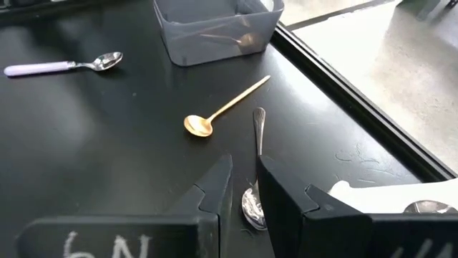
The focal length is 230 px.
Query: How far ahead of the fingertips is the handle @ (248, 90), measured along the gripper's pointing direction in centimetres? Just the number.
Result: 26.6
